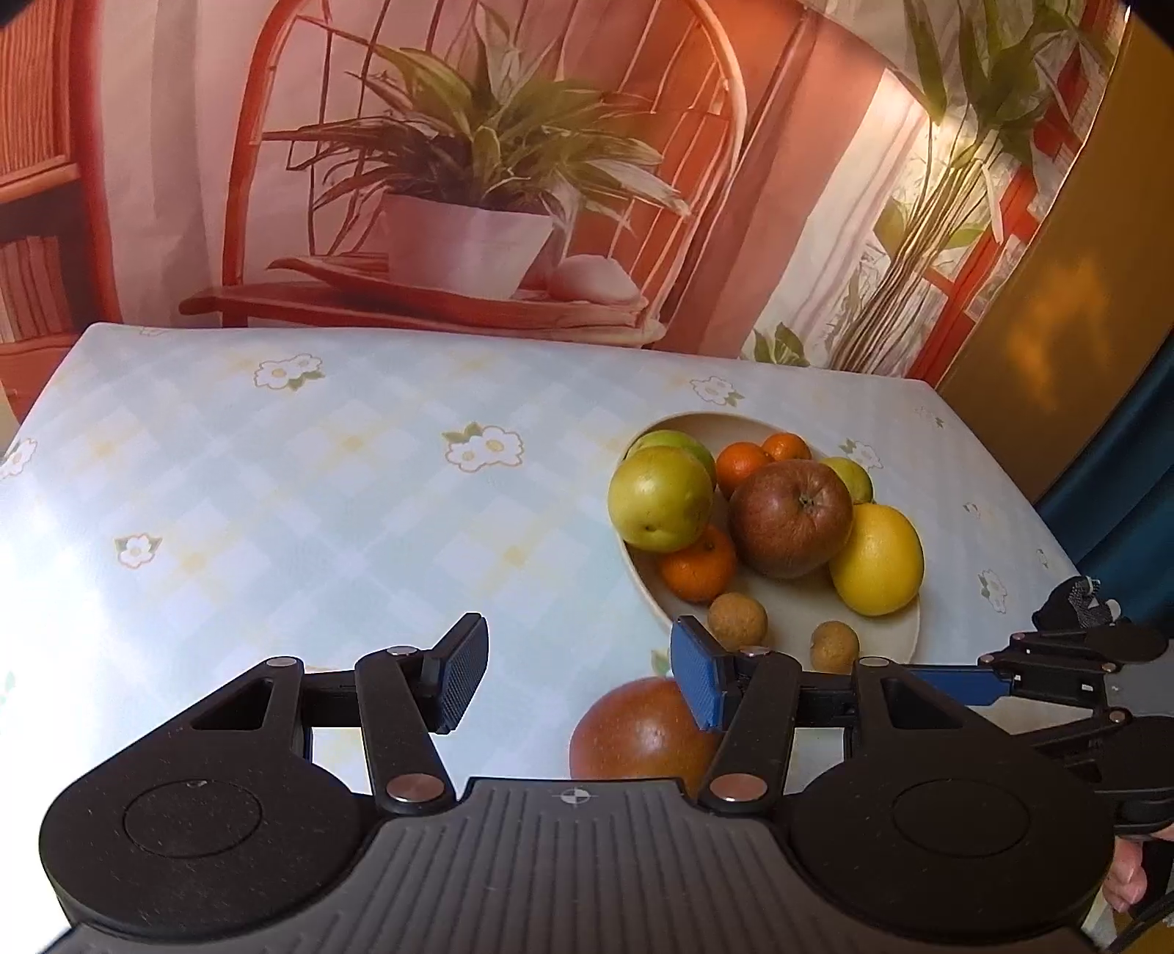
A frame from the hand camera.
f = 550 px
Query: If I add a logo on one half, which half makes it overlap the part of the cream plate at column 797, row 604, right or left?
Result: Right
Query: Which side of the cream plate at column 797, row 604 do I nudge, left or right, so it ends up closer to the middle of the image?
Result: Right
